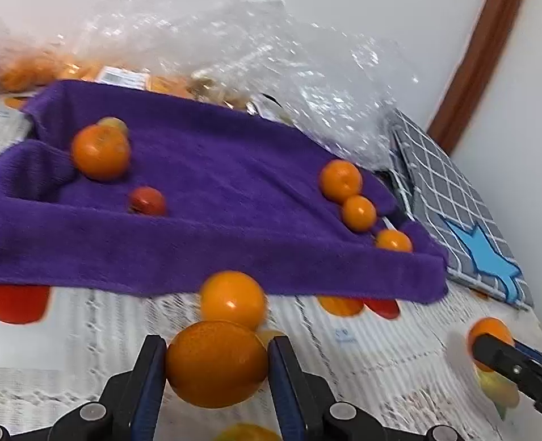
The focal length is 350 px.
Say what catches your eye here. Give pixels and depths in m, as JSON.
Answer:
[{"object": "orange kumquat", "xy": [215, 364], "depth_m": 0.103}, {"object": "purple towel", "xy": [198, 225], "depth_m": 0.172}]

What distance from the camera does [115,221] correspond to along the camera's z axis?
5.95 inches

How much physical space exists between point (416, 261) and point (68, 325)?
245mm

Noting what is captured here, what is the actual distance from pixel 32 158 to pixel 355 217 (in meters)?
0.26

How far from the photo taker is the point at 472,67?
621 mm

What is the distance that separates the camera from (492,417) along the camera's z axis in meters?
0.20

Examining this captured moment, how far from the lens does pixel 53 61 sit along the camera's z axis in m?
0.33

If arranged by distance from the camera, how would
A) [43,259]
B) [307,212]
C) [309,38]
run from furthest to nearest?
[309,38]
[307,212]
[43,259]

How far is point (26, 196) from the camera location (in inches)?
6.07

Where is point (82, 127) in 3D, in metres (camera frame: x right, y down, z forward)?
(-0.163, -0.087, 0.269)

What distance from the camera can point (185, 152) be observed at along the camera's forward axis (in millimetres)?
307

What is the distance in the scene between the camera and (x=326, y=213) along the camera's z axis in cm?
31.1

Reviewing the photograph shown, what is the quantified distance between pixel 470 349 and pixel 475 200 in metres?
0.42

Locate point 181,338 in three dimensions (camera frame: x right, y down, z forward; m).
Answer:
(-0.029, 0.039, 0.108)

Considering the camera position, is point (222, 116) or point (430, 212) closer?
point (222, 116)

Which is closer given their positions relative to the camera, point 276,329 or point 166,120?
point 276,329

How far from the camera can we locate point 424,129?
29.04 inches
